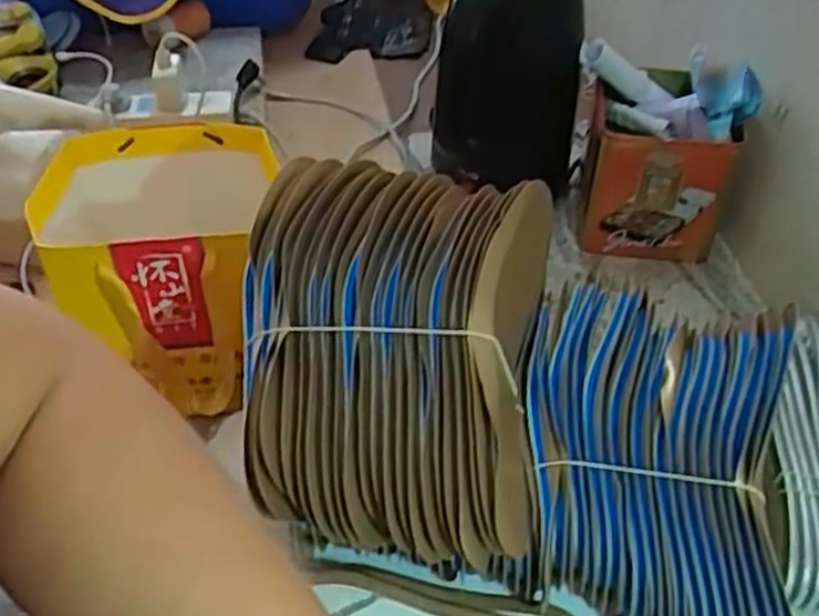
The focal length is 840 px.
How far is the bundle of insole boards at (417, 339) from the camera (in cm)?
55.3
